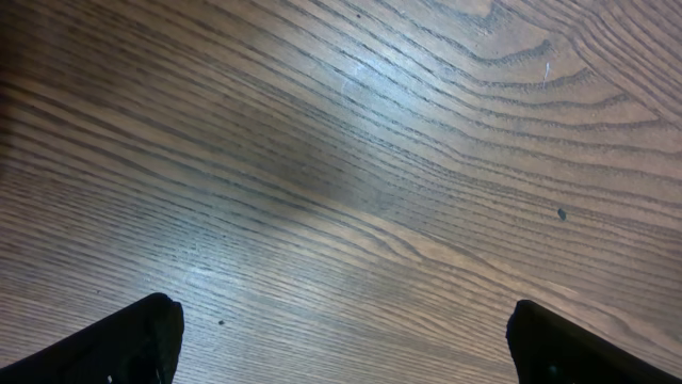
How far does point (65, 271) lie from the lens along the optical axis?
0.585 ft

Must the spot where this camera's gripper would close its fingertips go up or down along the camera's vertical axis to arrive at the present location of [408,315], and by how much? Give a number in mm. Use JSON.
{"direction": "down", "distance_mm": 46}

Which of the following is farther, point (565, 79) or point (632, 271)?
point (632, 271)

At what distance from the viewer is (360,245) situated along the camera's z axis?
0.662 ft

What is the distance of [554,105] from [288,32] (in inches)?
5.84

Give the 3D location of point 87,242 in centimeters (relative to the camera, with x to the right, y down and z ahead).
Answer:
(-13.0, 2.5, 17.5)

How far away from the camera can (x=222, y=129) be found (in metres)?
0.166

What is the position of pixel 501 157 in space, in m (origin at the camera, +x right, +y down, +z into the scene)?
(0.090, -0.020, 0.197)

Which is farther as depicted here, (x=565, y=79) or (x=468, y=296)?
(x=468, y=296)

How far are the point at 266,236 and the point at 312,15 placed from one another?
11.3cm

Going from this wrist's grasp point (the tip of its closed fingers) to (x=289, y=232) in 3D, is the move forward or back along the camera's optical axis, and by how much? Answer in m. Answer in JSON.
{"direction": "forward", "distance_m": 0.096}

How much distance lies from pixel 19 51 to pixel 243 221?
0.117m

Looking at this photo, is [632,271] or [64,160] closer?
[64,160]

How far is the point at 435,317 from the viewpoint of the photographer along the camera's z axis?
0.756ft

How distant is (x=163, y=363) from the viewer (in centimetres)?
9.2

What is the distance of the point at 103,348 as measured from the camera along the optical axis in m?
0.069

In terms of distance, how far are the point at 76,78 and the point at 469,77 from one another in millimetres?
184

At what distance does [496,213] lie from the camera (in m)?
0.209

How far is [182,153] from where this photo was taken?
0.548 ft

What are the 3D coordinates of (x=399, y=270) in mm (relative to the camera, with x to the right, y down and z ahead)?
(34, 47, 212)

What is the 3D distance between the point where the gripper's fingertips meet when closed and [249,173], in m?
0.103

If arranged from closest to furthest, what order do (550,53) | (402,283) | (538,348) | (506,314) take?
(538,348) → (550,53) → (402,283) → (506,314)

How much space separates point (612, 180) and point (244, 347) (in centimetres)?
25.2

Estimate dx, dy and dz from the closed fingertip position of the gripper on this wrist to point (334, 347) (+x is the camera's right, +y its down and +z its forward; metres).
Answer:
(-0.005, 0.067, 0.130)

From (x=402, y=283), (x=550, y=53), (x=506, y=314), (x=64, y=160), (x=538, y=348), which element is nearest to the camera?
(x=538, y=348)

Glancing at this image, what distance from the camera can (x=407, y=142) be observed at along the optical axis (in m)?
0.184

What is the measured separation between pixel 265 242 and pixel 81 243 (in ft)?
0.303
